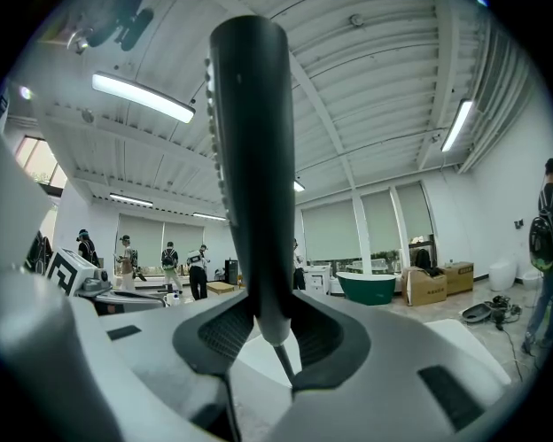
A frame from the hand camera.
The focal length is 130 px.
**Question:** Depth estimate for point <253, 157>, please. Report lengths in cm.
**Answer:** Around 4.7 cm.

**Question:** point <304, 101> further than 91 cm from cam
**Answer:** Yes.

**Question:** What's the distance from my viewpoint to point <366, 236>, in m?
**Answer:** Around 2.851 m.

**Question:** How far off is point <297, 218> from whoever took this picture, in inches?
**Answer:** Around 161.4 in.

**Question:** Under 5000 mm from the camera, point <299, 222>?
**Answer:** Yes.

